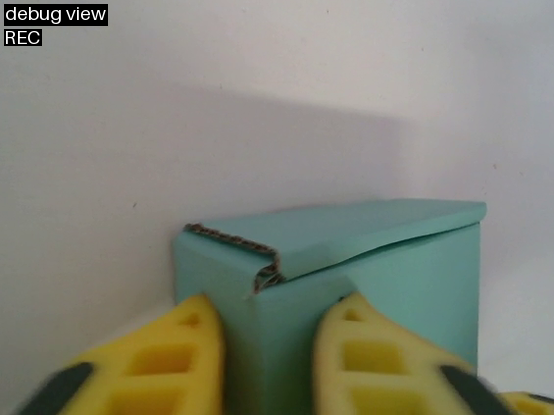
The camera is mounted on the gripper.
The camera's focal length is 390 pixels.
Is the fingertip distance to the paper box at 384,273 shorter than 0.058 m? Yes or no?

Yes

